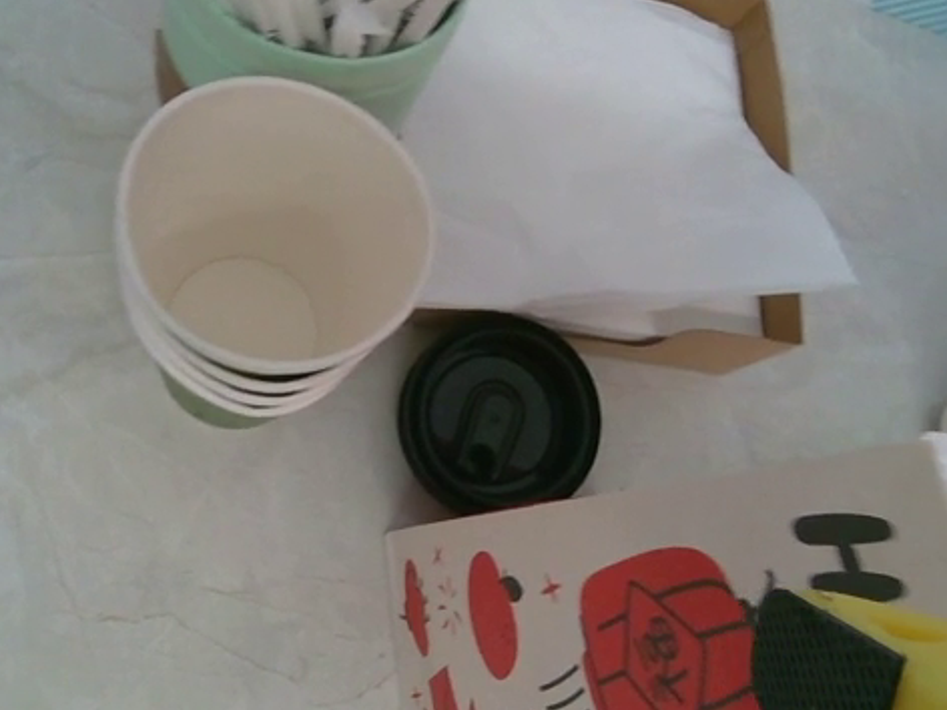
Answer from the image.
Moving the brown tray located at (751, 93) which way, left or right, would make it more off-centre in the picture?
right
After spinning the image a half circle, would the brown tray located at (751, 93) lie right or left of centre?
left
